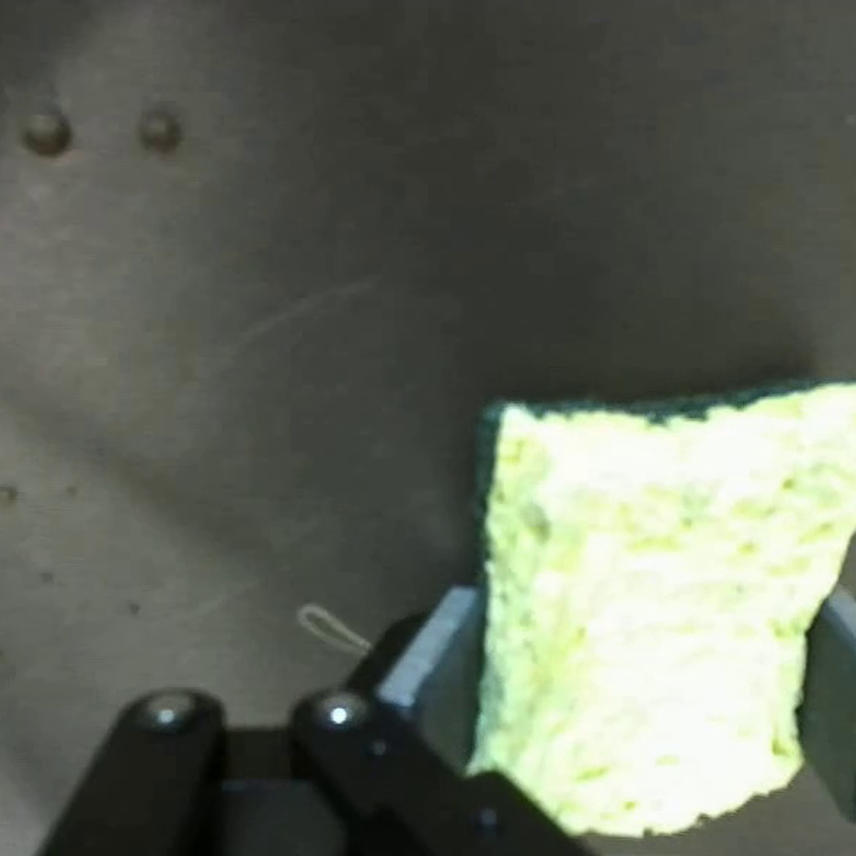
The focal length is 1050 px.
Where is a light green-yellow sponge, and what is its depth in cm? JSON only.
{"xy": [673, 524], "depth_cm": 13.6}
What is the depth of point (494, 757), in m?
0.106
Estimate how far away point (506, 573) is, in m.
0.143
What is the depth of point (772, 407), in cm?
13.7
